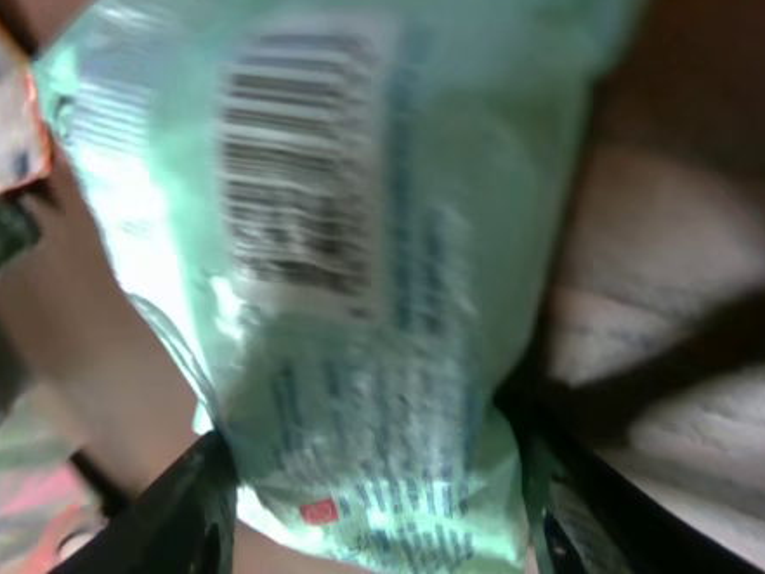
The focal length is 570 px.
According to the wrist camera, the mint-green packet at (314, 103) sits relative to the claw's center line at six centimetres up.
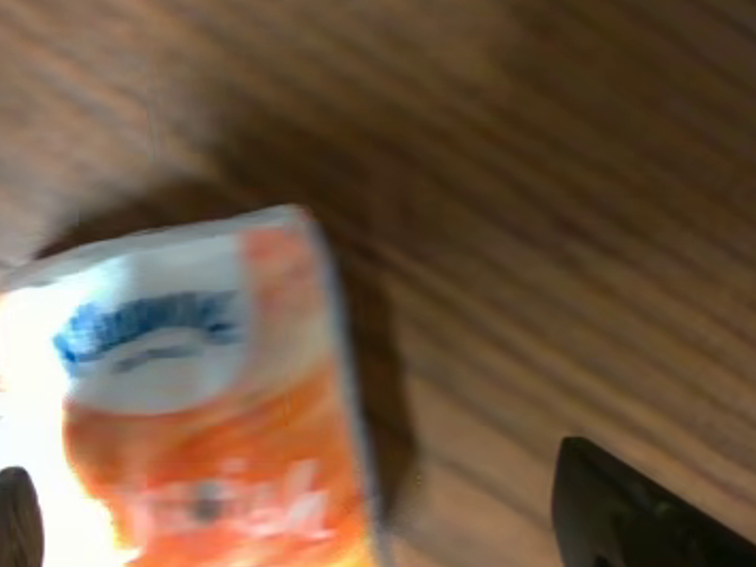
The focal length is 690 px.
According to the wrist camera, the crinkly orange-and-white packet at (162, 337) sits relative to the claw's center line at two centimetres up.
